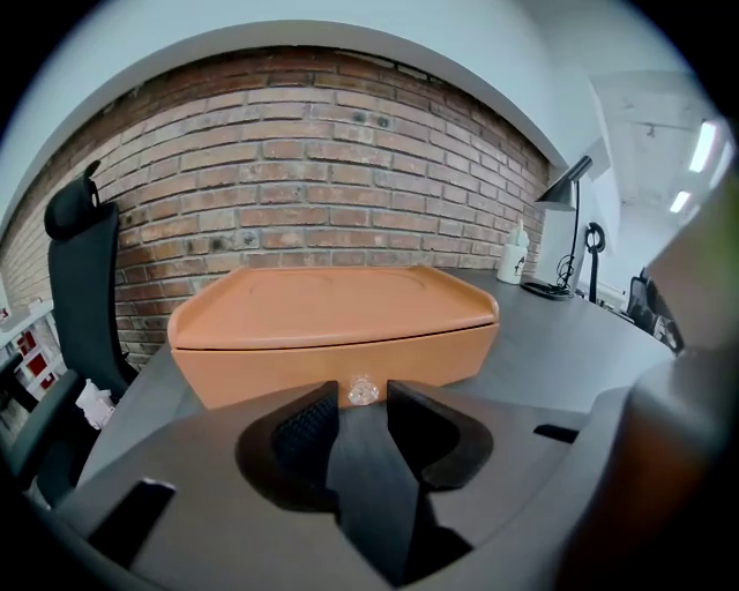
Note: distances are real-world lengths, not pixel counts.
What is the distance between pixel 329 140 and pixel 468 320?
538 mm

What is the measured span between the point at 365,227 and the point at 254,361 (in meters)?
0.475

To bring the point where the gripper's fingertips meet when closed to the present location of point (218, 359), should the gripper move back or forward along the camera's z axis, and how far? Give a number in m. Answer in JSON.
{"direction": "back", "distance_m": 0.024}

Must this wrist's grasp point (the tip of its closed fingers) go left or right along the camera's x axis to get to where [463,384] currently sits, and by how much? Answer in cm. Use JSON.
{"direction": "right", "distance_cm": 8.0}

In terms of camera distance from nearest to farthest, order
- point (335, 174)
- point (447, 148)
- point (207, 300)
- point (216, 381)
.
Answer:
point (216, 381) < point (207, 300) < point (335, 174) < point (447, 148)

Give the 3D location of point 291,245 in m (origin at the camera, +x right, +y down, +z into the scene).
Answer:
(-0.217, -0.142, 0.452)

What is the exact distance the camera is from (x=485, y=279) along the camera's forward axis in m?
0.532

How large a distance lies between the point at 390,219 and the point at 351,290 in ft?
1.429

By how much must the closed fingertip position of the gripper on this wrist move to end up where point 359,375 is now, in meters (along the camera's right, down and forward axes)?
(-0.015, 0.002, 0.004)

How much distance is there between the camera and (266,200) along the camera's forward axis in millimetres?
387

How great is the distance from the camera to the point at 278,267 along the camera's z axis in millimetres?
462

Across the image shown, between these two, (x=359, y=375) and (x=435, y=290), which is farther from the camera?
(x=435, y=290)

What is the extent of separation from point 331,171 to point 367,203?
5.31 inches

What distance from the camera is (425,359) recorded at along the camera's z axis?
12.1cm

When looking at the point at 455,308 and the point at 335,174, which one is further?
the point at 335,174

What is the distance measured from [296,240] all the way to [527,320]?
58.4 cm

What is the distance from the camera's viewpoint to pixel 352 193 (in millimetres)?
447

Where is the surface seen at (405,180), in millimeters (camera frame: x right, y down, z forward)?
(112, -357, 474)

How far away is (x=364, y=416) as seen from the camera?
125mm

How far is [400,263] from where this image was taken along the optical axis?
1.888 ft

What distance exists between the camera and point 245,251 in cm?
41.6

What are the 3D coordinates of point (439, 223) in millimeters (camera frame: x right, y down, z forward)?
(245, -256, 561)

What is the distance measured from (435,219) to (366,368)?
0.587 meters

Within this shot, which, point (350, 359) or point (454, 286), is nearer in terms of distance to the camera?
point (350, 359)

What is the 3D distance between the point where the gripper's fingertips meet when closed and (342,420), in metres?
0.054

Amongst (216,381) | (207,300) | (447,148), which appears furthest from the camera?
(447,148)

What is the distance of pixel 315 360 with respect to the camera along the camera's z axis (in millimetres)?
108
